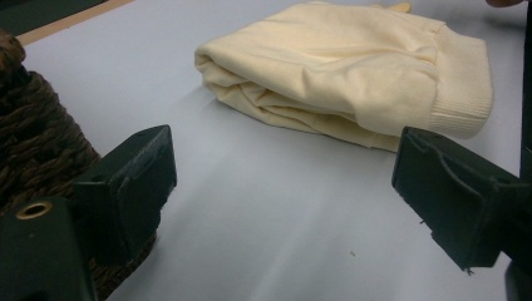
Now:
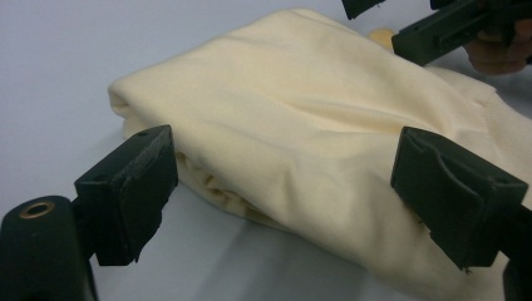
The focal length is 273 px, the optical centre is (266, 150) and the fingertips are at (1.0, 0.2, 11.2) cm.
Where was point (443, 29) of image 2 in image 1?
out of view
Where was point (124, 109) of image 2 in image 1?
[204, 65]
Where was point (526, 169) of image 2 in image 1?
[465, 65]
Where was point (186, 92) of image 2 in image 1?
[242, 45]
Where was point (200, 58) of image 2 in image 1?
[247, 31]
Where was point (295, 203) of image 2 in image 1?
[310, 85]
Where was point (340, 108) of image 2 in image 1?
[338, 48]
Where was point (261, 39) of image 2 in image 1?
[285, 19]
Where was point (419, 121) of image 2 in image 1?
[391, 47]
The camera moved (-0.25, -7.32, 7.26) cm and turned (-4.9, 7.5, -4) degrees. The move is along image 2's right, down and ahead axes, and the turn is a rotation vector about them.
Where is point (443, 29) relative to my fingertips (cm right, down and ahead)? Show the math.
Match in image 1: out of view, so can't triangulate
Estimated depth ≈ 14.2 cm
Right of the camera = (x − centre x) × depth / focal length = (443 − 266) × 14.2 / 273 = 9.2 cm
Down from the camera = (y − centre y) × depth / focal length = (29 − 150) × 14.2 / 273 = -6.3 cm
Offset = (right, down, depth) − fingertips = (9.2, -6.3, 14.2) − (1.0, 0.2, 11.2) = (8.2, -6.5, 3.0) cm
Between the fingers? no
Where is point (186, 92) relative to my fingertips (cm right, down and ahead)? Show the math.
Match in image 1: (242, 45)
Lens distortion: small
Without the rotation = (242, 45) rotated by (4.9, -7.5, 4) degrees = (212, 12)
Disparity in y = 12 − 92 = -80 px
Pixels from centre = 12 − 150 = -138 px
Depth = (focal length × move down − pixels from centre × move ahead) / disparity = (273 × (-7.32) − (-138) × 7.26) / (-80) = (-1998.36 − (-1001.88)) / (-80) = -996.48 / (-80) = 12.5 cm
Right of the camera = (x − centre x) × depth / focal length = (186 − 266) × 12.5 / 273 = -3.7 cm
Down from the camera = (y − centre y) × depth / focal length = (92 − 150) × 12.5 / 273 = -2.7 cm
Offset = (right, down, depth) − fingertips = (-3.7, -2.7, 12.5) − (1.0, 0.2, 11.2) = (-4.7, -2.9, 1.3) cm
Between the fingers? no
